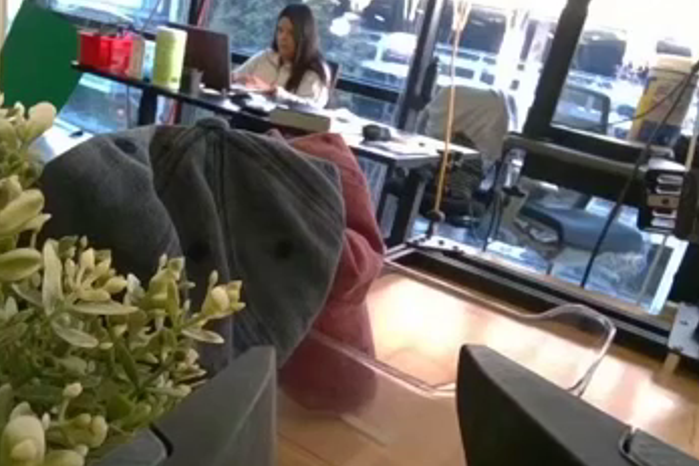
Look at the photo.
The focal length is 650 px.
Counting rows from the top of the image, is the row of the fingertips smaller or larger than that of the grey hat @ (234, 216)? larger
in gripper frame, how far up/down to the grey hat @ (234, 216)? down 2.8 cm
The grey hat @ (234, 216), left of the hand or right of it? left
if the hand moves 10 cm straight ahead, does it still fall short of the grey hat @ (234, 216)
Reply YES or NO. YES
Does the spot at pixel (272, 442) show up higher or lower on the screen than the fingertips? lower
